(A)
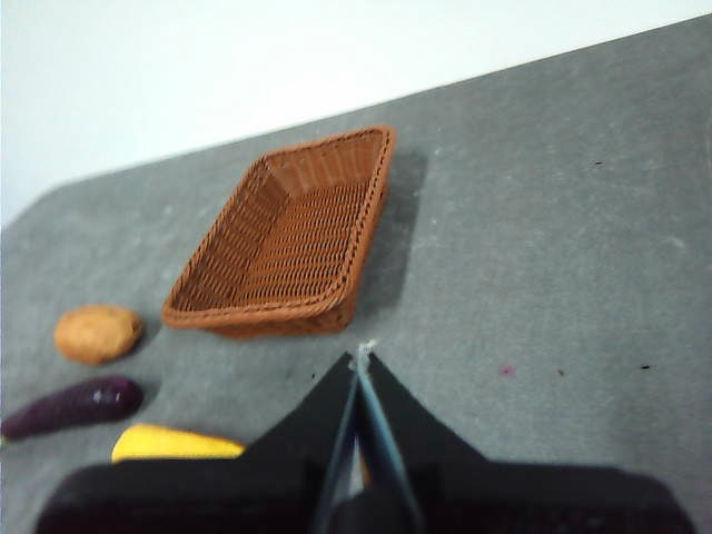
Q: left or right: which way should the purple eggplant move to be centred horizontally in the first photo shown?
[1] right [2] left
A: [1]
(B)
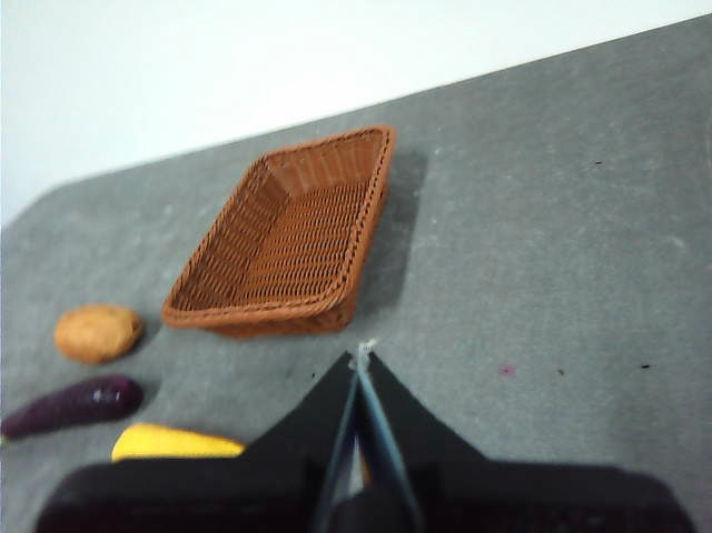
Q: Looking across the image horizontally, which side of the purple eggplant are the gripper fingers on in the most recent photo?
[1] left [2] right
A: [2]
